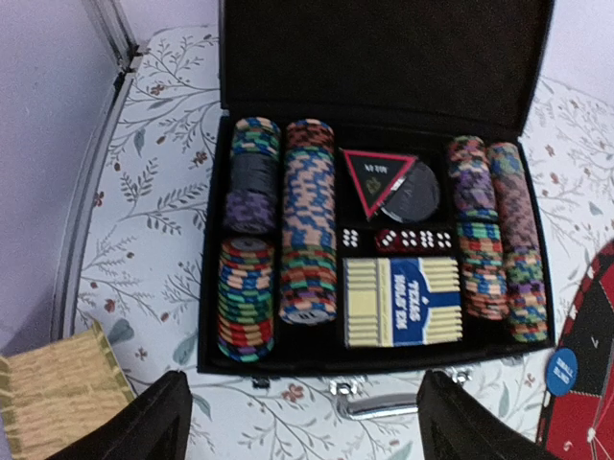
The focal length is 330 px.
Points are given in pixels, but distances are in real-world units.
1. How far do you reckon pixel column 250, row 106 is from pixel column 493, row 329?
My estimate is 10.7 inches.
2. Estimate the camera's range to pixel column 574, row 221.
It's about 11.6 inches away.
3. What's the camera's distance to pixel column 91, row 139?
That's 12.4 inches.
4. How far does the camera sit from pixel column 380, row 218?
Pixel column 380, row 218 sits about 10.4 inches away.
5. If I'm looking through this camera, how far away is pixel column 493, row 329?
9.0 inches, roughly.
